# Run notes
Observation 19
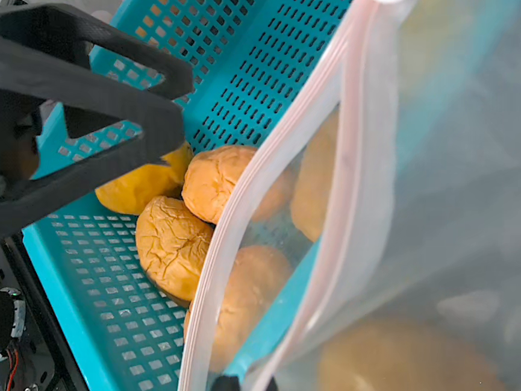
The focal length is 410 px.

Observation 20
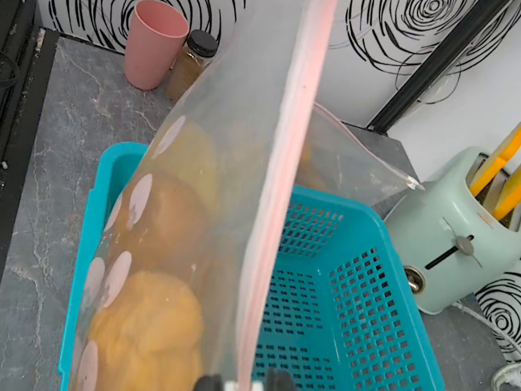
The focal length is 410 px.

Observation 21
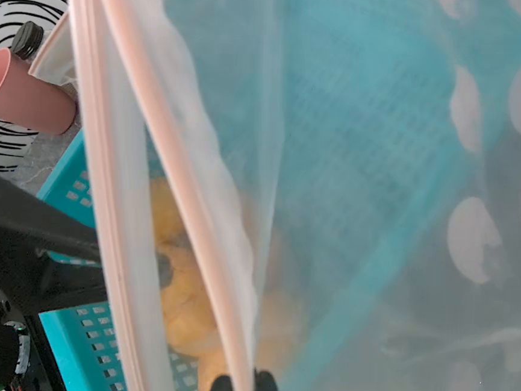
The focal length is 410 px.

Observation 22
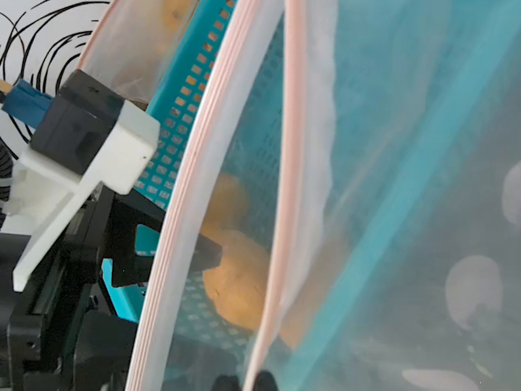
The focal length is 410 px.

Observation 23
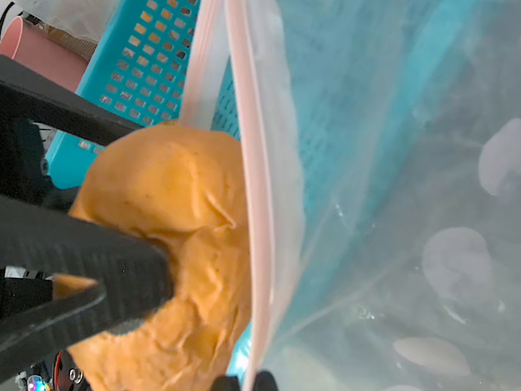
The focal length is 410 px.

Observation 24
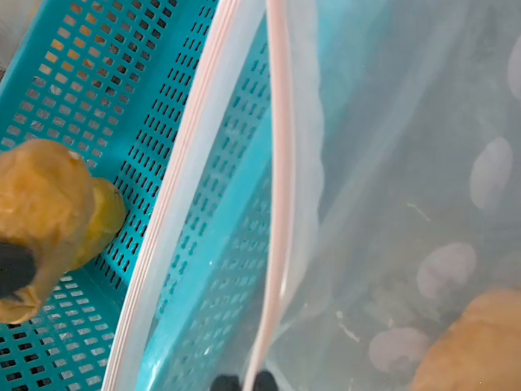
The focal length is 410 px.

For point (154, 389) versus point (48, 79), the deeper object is point (48, 79).
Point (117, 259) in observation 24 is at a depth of 13.4 inches.
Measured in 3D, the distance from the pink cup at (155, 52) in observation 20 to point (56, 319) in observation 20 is 13.3 inches.
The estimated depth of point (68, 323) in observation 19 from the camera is 10.0 inches.
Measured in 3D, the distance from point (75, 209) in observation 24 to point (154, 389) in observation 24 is 3.2 inches.
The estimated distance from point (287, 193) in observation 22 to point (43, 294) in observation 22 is 6.2 inches.
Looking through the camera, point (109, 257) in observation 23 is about 3.4 inches away.
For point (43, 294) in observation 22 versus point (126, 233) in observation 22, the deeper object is point (126, 233) in observation 22.
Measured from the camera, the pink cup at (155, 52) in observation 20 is 21.2 inches away.
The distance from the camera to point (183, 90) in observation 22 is 14.5 inches.
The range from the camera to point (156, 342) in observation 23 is 4.0 inches.
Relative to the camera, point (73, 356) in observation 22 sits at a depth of 7.1 inches.
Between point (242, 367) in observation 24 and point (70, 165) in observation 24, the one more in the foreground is point (70, 165) in observation 24.
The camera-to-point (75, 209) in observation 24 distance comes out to 7.0 inches.
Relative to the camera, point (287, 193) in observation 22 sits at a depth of 2.8 inches.
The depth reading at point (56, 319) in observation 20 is 14.8 inches.
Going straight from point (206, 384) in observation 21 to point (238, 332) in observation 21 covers 7.5 inches.
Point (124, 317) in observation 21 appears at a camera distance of 3.7 inches.
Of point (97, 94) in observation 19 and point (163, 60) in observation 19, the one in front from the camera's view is point (97, 94) in observation 19.
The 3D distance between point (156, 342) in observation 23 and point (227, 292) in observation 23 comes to 0.8 inches.
